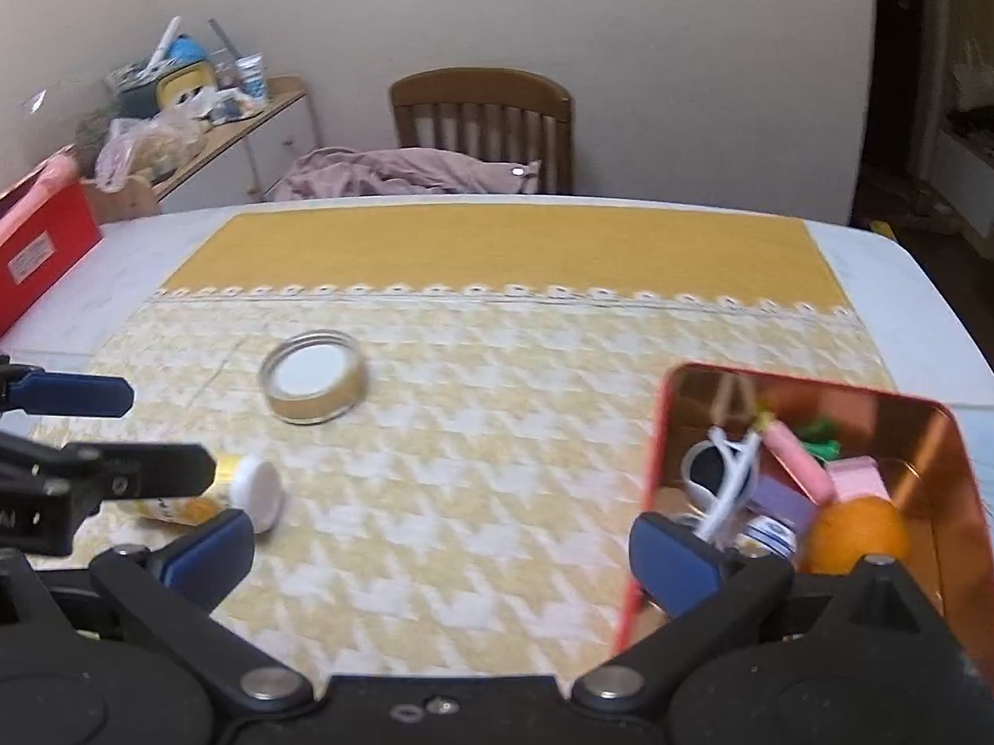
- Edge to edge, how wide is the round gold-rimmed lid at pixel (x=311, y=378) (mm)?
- About 73 millimeters, judging by the image.
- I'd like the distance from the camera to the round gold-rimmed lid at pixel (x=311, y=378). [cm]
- I'd estimate 39.6 centimeters.
